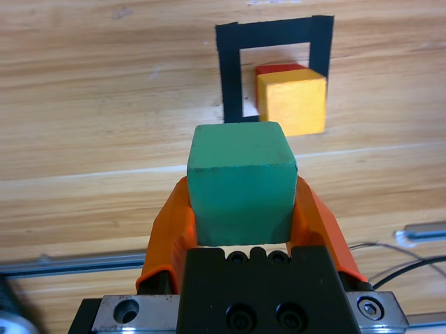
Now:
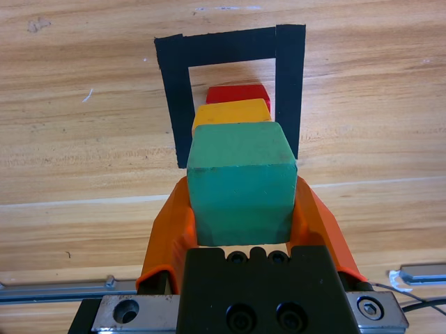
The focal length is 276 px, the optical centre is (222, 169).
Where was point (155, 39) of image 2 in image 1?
[216, 26]
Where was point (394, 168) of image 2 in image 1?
[400, 136]
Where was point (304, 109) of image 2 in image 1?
[330, 85]
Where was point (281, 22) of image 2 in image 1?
[316, 13]
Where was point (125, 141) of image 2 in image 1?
[180, 113]
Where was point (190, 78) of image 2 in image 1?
[240, 58]
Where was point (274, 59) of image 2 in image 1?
[309, 43]
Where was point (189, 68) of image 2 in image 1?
[241, 50]
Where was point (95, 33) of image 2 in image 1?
[167, 20]
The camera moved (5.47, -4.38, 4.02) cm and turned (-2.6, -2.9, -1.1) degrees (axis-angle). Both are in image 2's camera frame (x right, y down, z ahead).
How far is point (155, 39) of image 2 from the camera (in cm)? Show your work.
Same point in image 1: (216, 26)
Lens distortion: small
With the camera's turn undone = (216, 26) rotated by (2.6, 2.9, 1.1) degrees = (233, 10)
Shift in x = 233 − 155 = 78 px
Pixels from centre = 233 − 222 = 11 px
Depth = (focal length × move right − pixels from centre × move ahead) ÷ shift = (276 × 5.47 − 11 × 4.02) ÷ 78 = (1509.72 − 44.22) ÷ 78 = 1465.5 ÷ 78 = 18.8 cm
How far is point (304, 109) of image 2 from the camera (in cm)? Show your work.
Same point in image 1: (330, 85)
Lens distortion: small
With the camera's turn undone = (330, 85) rotated by (2.6, 2.9, 1.1) degrees = (350, 71)
Shift in x = 350 − 304 = 46 px
Pixels from centre = 350 − 222 = 128 px
Depth = (focal length × move right − pixels from centre × move ahead) ÷ shift = (276 × 5.47 − 128 × 4.02) ÷ 46 = (1509.72 − 514.56) ÷ 46 = 995.16 ÷ 46 = 21.6 cm
